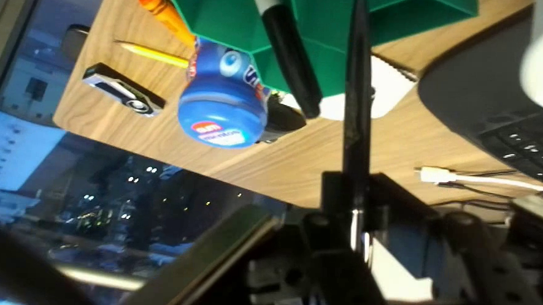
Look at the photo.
Give a pixel on the fat black-and-grey marker, and its distance along the optical axis in cm. Don't guess: give 'None' if it isn't shown. Answer: 289,57, 18.8 cm
Okay, pixel 458,45 versus pixel 424,13: which one's closer to the camera? Answer: pixel 424,13
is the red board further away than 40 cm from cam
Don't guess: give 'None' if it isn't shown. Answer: None
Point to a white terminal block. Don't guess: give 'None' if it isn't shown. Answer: None
